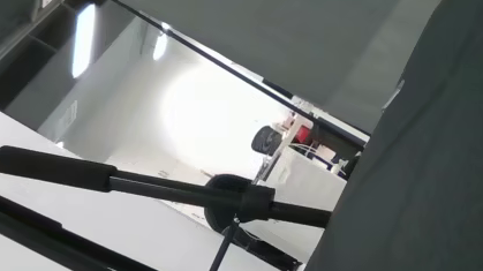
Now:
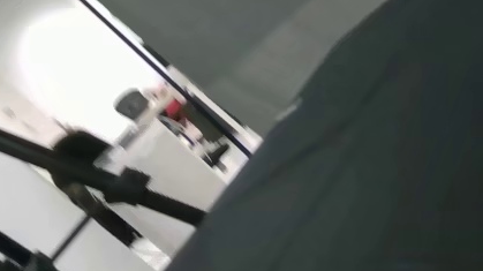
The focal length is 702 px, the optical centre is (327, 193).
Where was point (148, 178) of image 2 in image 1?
[273, 190]
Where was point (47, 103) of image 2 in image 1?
[193, 156]
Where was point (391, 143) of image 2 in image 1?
out of view
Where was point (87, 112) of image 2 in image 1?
[229, 157]
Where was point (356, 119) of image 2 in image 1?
[454, 75]
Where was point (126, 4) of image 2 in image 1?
[236, 42]
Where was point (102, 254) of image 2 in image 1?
out of view
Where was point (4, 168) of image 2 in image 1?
[163, 221]
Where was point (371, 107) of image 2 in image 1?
[466, 59]
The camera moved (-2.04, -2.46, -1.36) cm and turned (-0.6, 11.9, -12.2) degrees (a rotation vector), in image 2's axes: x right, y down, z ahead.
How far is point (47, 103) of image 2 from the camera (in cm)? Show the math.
Match in image 1: (193, 156)
Lens distortion: small
Corrected for the turn = (193, 156) rotated by (0.6, -11.9, 12.2) degrees = (47, 101)
Parallax in y = 101 - 103 = -2 px, too small to triangulate
Estimated depth ≈ 706.7 cm
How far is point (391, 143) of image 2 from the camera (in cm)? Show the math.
Match in image 1: out of view, so can't triangulate
Estimated depth ≈ 42.5 cm
